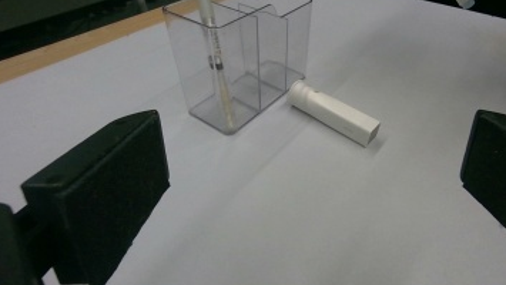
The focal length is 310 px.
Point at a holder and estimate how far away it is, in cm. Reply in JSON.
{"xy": [240, 56], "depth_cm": 24.1}
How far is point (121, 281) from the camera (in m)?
0.18
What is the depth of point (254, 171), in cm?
25.0
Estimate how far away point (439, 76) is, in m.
0.36
